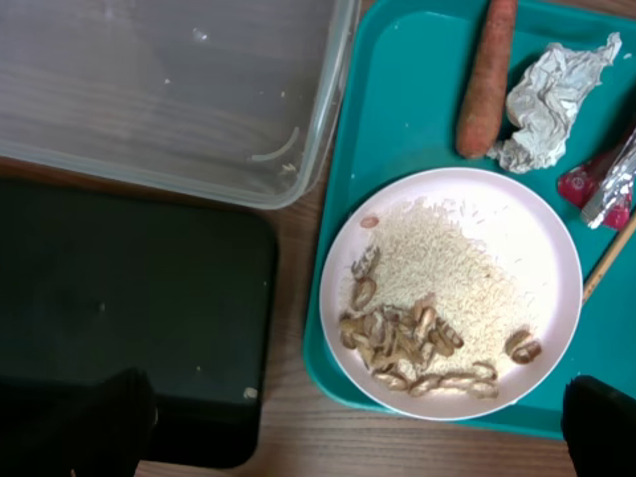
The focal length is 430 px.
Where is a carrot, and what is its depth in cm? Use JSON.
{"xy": [481, 113], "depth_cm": 27.4}
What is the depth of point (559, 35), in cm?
29.1
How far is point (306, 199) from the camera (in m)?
0.311
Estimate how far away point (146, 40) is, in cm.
28.7
